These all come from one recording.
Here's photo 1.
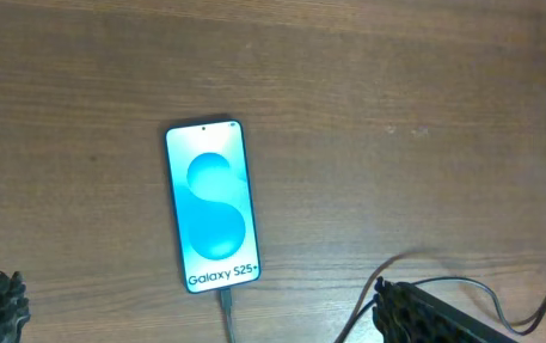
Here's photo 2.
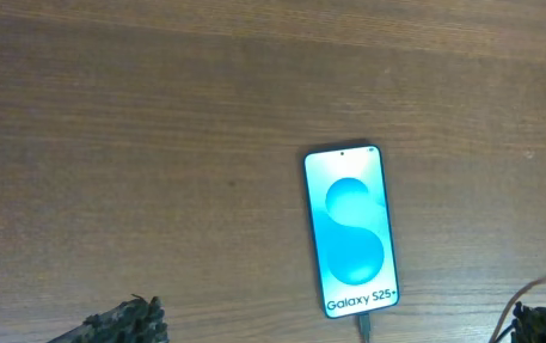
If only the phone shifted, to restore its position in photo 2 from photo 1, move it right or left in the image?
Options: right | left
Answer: right
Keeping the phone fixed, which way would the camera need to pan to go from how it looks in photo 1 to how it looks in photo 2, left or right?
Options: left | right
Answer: left
